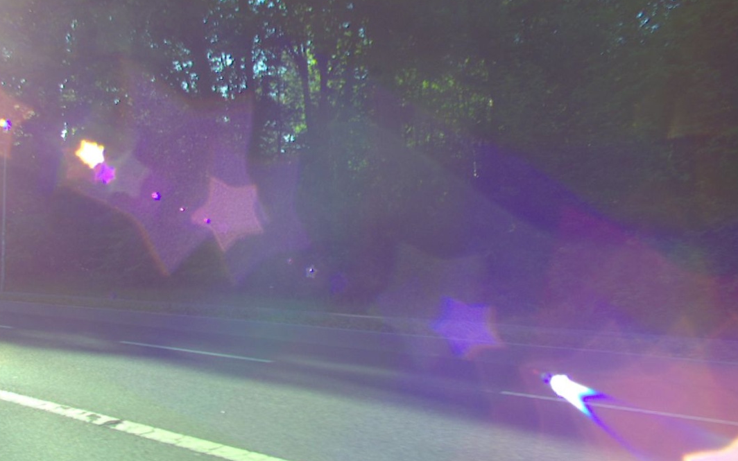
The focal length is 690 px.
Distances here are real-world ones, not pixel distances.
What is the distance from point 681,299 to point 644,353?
612 centimetres

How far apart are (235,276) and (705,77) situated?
1209 centimetres

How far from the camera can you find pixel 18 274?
89.2 feet

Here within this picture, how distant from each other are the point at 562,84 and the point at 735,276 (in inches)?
615

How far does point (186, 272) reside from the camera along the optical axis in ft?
76.6

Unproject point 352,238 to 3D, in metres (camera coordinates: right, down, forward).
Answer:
(-0.45, 0.19, 17.36)

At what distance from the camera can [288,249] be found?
64.7ft

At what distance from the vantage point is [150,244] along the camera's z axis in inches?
933

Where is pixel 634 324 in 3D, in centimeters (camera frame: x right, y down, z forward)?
(499, 175, 1426)

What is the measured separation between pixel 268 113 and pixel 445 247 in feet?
25.9

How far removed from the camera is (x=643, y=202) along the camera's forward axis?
1616 cm

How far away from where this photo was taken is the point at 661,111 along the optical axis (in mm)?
19469

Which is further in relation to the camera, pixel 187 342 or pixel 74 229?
pixel 74 229

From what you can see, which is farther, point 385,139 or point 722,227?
point 385,139

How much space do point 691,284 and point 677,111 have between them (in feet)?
17.0

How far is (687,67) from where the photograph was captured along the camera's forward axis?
16.5 metres

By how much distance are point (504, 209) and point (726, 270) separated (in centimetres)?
525

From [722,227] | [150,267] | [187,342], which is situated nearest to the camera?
[187,342]

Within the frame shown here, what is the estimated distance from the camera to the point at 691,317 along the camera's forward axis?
44.8 ft

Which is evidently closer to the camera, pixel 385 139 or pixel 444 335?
pixel 444 335

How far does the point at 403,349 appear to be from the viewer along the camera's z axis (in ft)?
30.7

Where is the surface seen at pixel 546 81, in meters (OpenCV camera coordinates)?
(3.97, -3.33, 16.81)

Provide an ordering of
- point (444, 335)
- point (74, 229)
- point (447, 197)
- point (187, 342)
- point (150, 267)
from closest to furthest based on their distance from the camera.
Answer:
point (187, 342)
point (444, 335)
point (447, 197)
point (150, 267)
point (74, 229)
